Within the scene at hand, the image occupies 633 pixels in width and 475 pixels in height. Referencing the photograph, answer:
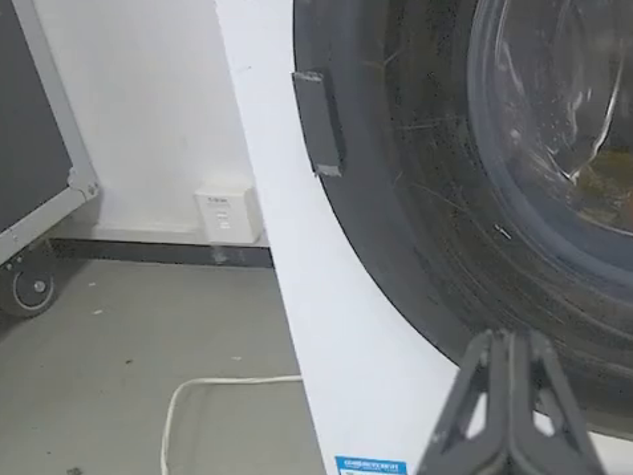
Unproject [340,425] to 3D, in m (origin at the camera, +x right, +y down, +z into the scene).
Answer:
(0.018, 0.168, 0.590)

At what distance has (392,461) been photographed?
23.28 inches

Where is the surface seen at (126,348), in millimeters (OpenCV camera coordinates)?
(-284, 176, 1119)

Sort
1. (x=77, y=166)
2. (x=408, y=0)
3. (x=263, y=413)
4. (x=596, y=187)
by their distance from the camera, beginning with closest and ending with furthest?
1. (x=408, y=0)
2. (x=596, y=187)
3. (x=263, y=413)
4. (x=77, y=166)

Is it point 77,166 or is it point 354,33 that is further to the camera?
point 77,166

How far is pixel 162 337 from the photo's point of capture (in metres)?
1.126

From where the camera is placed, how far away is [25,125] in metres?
1.161

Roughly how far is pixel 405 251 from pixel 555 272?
10.8 cm

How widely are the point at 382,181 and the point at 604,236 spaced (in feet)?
0.546

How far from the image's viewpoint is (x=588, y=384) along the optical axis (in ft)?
1.401

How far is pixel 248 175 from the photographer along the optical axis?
1183mm

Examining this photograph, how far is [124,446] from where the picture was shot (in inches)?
35.97

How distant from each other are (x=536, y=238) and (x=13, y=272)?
99.2 centimetres

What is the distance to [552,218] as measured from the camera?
1.461 feet

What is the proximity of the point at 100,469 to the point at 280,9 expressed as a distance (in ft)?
2.207

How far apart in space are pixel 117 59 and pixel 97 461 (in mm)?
611

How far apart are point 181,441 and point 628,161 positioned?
687 millimetres

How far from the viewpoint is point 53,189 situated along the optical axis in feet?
4.002

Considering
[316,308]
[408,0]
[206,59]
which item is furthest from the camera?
[206,59]

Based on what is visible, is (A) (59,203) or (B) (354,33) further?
(A) (59,203)

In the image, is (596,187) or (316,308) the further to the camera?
(316,308)

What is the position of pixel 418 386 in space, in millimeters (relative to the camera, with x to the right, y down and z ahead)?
(80, 124, 536)

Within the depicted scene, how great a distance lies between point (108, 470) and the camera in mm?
880
